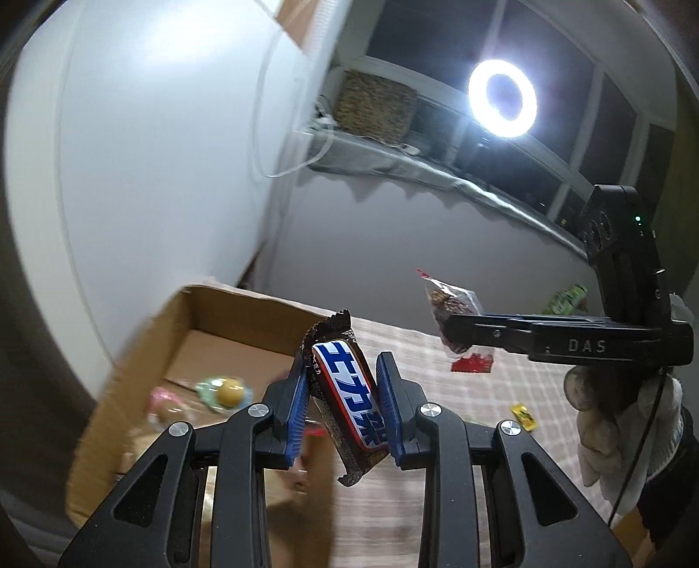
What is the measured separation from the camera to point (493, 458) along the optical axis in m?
0.062

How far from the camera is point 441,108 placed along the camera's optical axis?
107.8cm

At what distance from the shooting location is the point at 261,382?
0.812 feet

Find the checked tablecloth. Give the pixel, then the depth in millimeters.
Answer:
(502, 393), 324 millimeters

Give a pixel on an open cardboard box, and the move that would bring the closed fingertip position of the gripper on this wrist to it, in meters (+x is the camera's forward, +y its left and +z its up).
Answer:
(209, 306), offset (0.126, 0.140, 0.018)

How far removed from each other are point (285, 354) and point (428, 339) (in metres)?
0.212

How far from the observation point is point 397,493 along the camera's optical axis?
188 mm

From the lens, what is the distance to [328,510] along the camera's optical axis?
0.402ft

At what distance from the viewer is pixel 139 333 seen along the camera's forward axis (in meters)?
0.203

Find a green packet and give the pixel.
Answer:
[565,297]

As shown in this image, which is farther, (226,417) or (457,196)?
(457,196)

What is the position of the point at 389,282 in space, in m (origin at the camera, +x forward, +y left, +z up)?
(0.825, -0.141, 0.025)

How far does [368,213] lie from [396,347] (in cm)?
46.1

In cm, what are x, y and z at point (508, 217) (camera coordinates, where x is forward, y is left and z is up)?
(68.9, -50.4, 22.2)

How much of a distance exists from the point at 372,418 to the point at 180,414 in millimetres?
185

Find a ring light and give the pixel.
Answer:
[502, 98]

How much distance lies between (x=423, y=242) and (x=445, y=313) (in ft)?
2.007

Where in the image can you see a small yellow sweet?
(523, 414)

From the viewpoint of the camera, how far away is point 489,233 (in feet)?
2.373

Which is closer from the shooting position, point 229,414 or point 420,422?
point 420,422

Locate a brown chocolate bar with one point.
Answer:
(347,393)

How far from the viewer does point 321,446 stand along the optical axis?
177 millimetres

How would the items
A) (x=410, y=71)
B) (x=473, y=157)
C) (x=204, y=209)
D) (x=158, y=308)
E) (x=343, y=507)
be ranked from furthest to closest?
(x=410, y=71) > (x=473, y=157) > (x=204, y=209) > (x=158, y=308) > (x=343, y=507)
